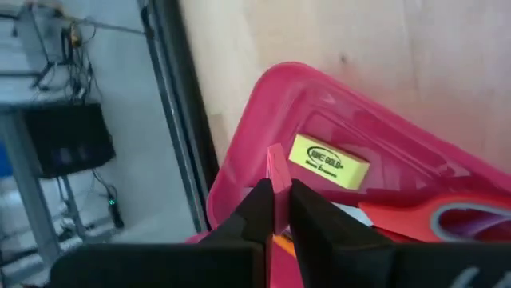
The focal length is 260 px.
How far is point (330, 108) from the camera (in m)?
0.17
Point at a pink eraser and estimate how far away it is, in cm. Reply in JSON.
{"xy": [278, 167], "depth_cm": 10.9}
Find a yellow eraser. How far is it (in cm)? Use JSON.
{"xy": [327, 162], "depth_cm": 16.8}
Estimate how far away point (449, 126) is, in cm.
13.4
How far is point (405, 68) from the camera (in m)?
0.14
